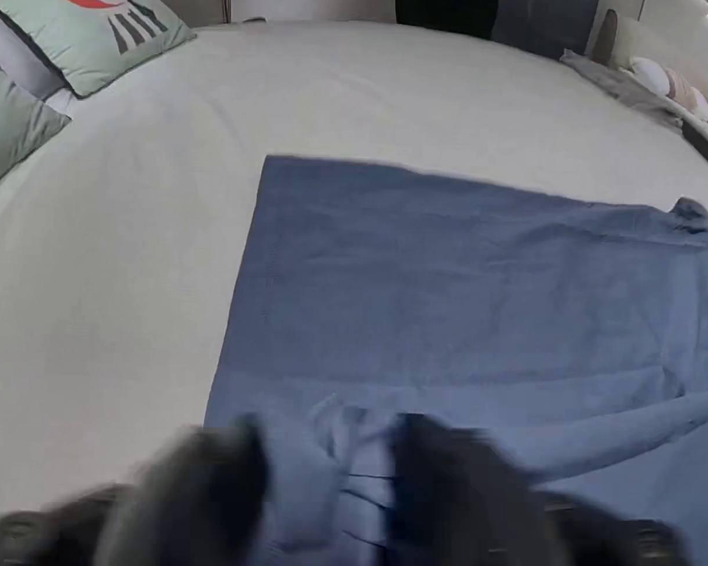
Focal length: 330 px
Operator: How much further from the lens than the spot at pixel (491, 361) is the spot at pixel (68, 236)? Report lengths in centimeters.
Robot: Around 3.5 centimetres deeper.
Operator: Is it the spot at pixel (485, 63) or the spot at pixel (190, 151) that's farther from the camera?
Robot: It's the spot at pixel (485, 63).
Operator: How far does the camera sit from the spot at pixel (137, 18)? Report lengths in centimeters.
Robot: The camera is 46.2 centimetres from the spot at pixel (137, 18).
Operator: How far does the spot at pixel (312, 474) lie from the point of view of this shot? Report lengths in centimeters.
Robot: Somewhere near 11.4 centimetres.
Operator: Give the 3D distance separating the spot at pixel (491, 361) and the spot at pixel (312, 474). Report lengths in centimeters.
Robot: They're about 10.2 centimetres apart.
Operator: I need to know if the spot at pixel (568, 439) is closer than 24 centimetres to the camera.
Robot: yes
